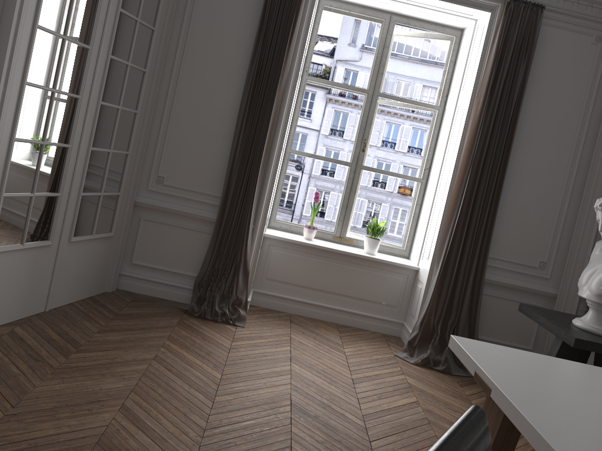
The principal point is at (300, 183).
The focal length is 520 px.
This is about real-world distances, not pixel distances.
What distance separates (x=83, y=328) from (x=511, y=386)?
8.90 feet

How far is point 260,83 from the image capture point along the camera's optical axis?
4338 mm

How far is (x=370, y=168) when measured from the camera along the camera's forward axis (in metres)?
5.13

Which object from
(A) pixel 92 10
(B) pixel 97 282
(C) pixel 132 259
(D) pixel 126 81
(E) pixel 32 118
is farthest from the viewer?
(C) pixel 132 259

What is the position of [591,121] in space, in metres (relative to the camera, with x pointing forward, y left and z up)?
(4.49, -2.51, 0.53)

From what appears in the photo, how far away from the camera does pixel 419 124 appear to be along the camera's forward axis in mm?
7928

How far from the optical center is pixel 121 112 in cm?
395

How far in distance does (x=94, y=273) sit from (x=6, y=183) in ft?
4.20

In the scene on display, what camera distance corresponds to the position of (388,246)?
17.0 feet

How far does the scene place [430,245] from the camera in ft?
15.2

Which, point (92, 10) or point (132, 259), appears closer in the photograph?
point (92, 10)

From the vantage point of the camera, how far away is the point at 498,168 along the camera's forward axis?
4416 mm

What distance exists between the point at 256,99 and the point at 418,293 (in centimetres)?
225

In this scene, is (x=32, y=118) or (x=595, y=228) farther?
(x=595, y=228)

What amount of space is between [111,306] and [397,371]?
2.25 meters

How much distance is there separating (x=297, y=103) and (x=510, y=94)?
193 centimetres

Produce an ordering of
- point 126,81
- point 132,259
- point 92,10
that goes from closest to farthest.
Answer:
1. point 92,10
2. point 126,81
3. point 132,259

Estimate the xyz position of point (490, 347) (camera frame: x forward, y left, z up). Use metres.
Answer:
(2.47, -0.90, -0.78)

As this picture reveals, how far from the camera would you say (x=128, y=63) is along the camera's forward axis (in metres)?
3.86

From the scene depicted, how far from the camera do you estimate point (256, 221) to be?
4.42m

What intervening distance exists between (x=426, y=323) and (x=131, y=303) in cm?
245

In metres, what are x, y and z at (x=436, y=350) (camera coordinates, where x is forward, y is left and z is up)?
(4.33, -1.13, -1.40)
